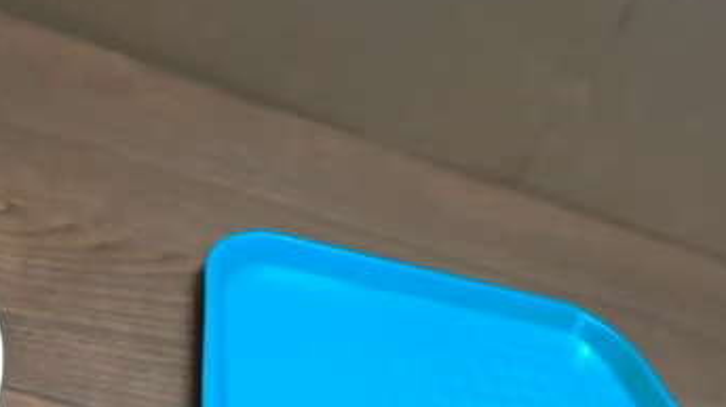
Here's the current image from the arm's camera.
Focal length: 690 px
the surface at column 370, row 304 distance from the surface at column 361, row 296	8 mm.
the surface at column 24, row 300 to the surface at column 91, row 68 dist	271 mm.
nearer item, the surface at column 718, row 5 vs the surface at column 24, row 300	The surface at column 24, row 300.
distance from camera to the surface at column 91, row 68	522 mm.
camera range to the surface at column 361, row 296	422 mm.
